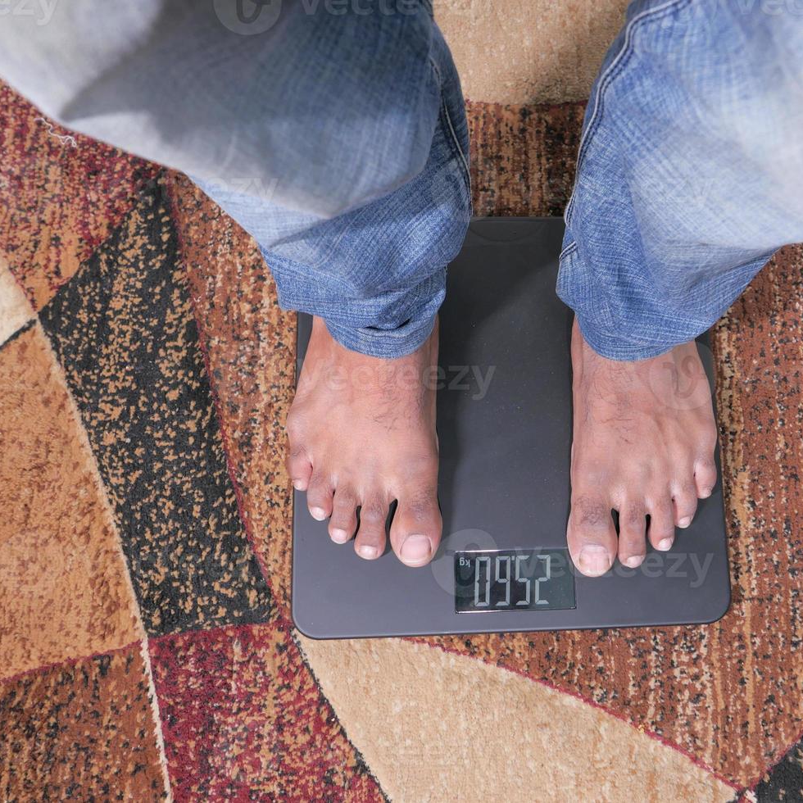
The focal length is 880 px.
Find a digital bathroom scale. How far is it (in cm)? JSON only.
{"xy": [505, 482], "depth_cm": 61.0}
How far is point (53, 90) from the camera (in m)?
0.277
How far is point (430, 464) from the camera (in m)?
0.600
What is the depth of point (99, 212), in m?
0.695
